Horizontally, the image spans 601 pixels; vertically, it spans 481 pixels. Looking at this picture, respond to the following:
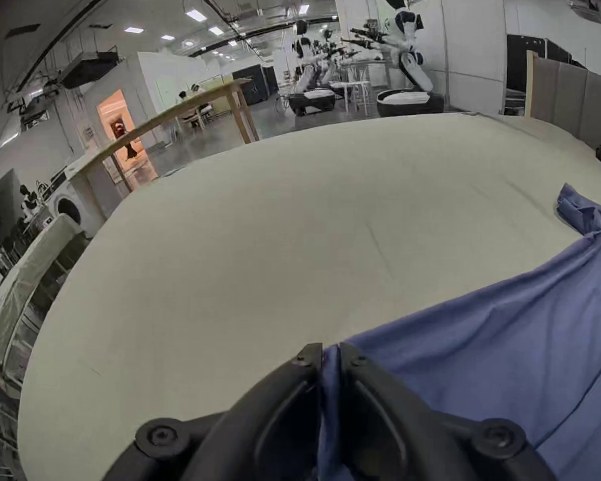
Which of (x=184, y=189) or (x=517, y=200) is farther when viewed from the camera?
(x=184, y=189)

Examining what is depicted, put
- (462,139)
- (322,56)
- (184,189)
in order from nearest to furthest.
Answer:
(462,139) < (184,189) < (322,56)

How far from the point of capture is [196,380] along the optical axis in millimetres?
188

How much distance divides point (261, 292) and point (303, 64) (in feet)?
11.921

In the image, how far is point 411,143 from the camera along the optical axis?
491 millimetres

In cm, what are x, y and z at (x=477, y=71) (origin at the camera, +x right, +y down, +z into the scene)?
(199.5, -206.2, 161.5)

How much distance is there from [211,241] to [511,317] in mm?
405

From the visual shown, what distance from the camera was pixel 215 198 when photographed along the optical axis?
1.626 feet

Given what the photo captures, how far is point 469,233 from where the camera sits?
0.234 metres

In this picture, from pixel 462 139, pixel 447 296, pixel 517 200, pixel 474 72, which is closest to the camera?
pixel 447 296

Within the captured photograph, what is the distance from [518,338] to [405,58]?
2571 millimetres

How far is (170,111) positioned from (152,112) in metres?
5.463

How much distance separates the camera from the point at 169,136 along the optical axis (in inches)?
211.60

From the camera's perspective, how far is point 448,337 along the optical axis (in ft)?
0.431

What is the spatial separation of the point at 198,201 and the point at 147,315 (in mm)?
310

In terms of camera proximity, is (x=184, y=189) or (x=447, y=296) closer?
(x=447, y=296)

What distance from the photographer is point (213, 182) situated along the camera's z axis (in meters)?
0.579

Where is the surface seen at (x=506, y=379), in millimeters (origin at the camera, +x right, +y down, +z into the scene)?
(143, 100, 94)

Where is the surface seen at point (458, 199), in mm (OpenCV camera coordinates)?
(239, -65, 288)

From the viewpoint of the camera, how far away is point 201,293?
0.915ft

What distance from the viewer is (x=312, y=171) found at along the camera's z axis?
46.7cm

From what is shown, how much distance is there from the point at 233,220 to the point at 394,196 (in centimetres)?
27.3
